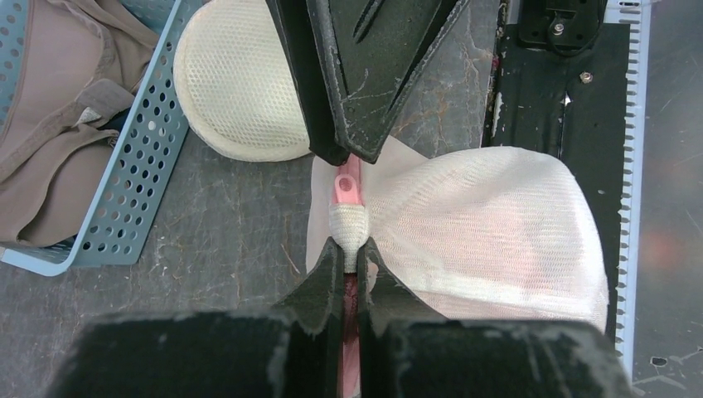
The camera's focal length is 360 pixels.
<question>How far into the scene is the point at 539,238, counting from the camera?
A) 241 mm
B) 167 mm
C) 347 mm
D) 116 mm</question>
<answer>B)</answer>
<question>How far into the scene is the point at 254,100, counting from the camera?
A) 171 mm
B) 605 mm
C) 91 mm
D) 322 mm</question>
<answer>D)</answer>
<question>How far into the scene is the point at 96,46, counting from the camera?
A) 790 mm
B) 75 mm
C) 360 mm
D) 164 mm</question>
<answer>C)</answer>
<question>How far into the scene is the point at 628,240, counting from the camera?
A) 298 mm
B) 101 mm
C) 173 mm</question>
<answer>A)</answer>
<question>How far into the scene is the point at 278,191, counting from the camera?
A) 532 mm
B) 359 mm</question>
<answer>B)</answer>
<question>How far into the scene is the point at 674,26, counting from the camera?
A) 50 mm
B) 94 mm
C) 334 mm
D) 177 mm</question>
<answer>C)</answer>
